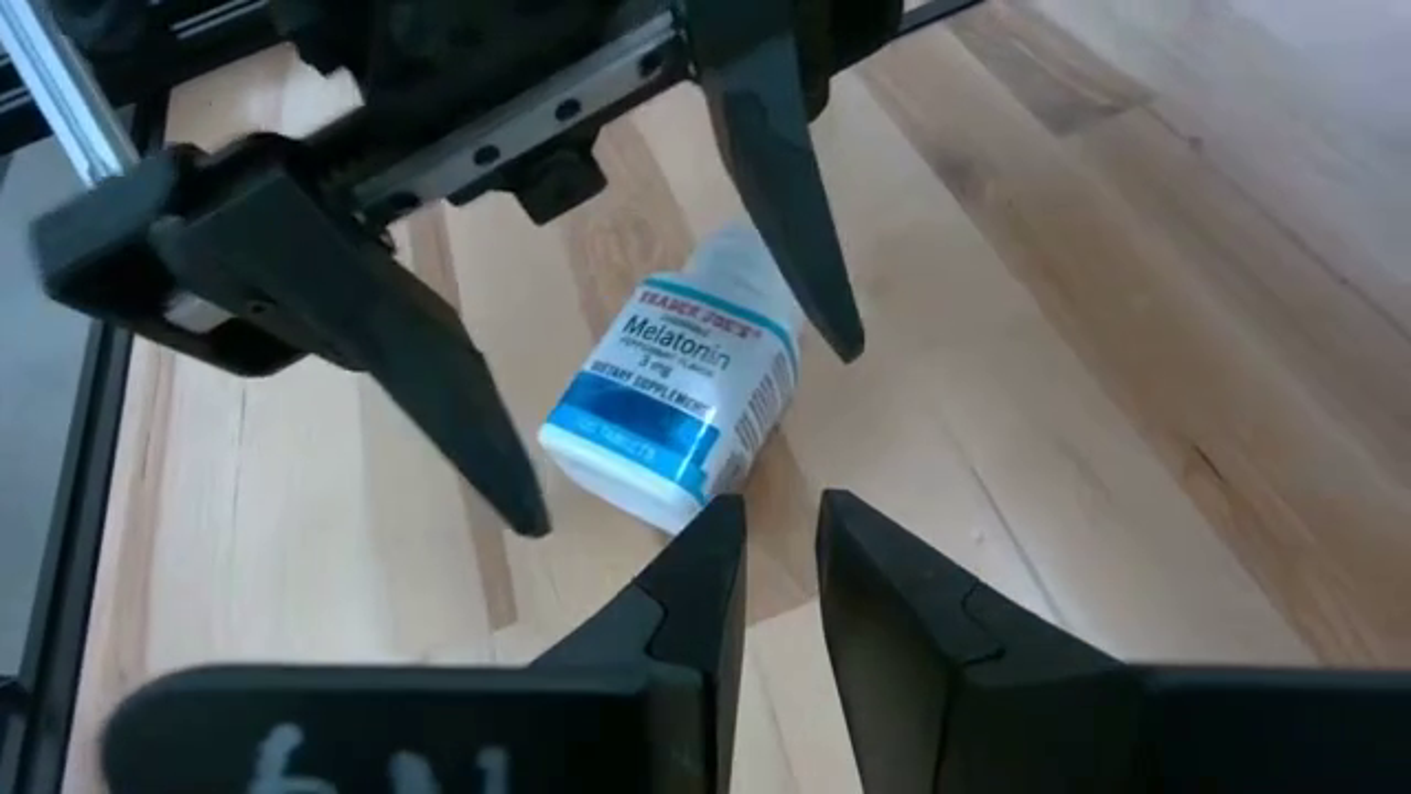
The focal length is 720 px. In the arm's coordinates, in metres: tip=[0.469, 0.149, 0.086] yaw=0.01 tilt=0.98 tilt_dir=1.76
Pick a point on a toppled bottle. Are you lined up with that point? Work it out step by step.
Toppled bottle: pixel (671, 409)
Spot straight below the gripper: (851, 664)
Gap right in the picture ~ -0.033 m
Gap up in the picture ~ 0.052 m
Picture right, in the arm's axes = (cos(yaw), sin(yaw)) = (cos(0.01), sin(0.01)) = (1.000, 0.010)
Picture up, in the arm's axes = (-sin(yaw), cos(yaw)) = (-0.010, 1.000)
Move = gap right * picture right + gap up * picture up = -0.033 * (1.000, 0.010) + 0.052 * (-0.010, 1.000) = (-0.034, 0.052) m
New position = tip + move = (0.469, 0.149) + (-0.034, 0.052) = (0.435, 0.201) m
Distance to move = sqrt((-0.034)**2 + 0.052**2) = 0.062 m
Lined up (within 0.02 m)? 0.062 >= 0.02, so no
